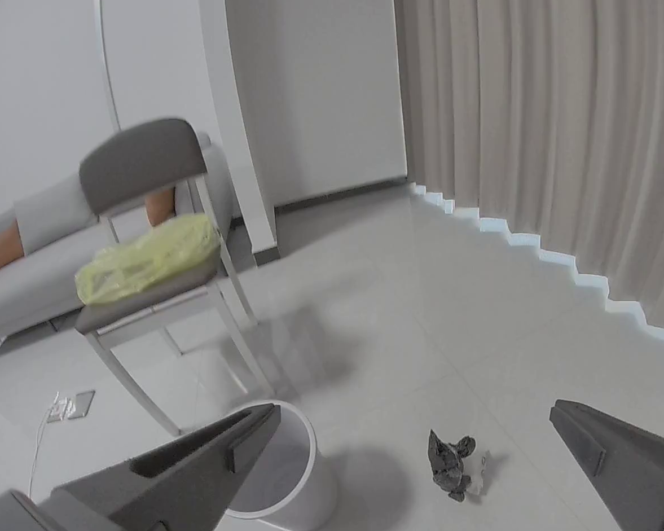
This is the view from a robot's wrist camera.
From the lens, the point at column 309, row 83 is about 1.888m away.
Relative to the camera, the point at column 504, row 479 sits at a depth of 0.478m.
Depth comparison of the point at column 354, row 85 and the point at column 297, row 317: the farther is the point at column 354, row 85.
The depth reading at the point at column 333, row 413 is 0.768m.
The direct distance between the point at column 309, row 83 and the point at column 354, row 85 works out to 0.323m.
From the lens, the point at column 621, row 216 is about 0.688m away.
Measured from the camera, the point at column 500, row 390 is 0.667m away.
